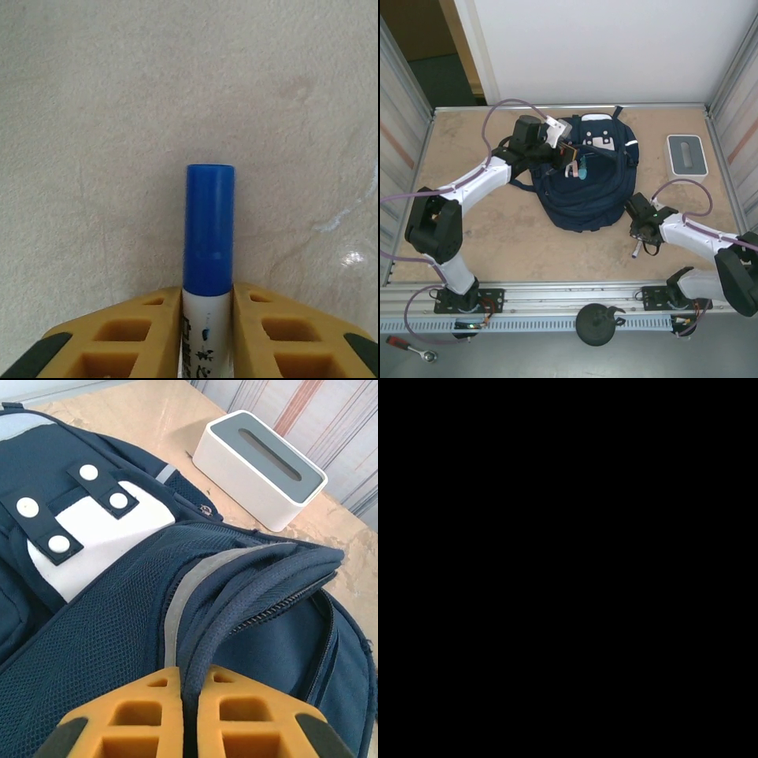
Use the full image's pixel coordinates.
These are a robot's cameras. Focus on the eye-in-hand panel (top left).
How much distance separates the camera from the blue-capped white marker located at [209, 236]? 78 millimeters
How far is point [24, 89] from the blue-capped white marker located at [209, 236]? 68 millimeters
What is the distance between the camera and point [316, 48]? 82 millimeters
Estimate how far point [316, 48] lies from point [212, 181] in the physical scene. 47 millimeters
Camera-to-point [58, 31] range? 89 millimeters
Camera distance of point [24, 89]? 92 millimeters
